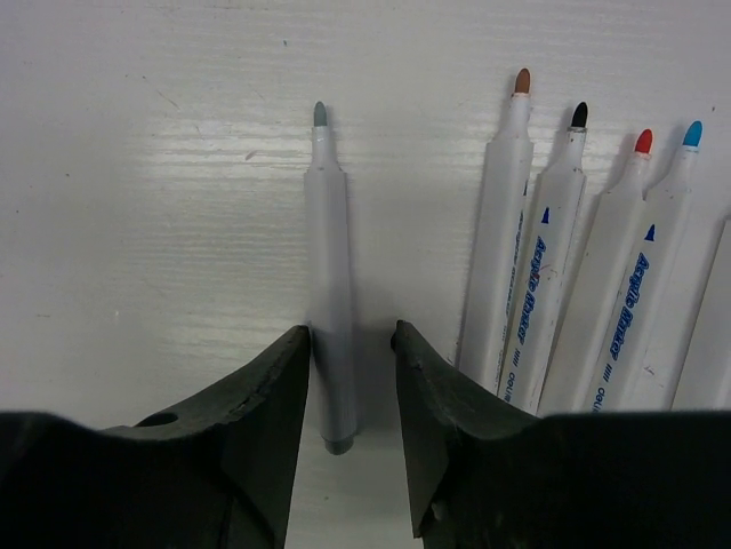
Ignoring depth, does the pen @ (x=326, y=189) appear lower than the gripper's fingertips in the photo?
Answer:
No.
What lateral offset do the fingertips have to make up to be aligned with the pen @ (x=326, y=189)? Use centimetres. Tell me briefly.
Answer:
About 0.7 cm left.
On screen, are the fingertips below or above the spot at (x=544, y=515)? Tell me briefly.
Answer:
In the image, the fingertips are above the spot at (x=544, y=515).
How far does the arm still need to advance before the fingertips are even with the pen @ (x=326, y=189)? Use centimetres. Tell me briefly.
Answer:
About 2.9 cm, forward only.
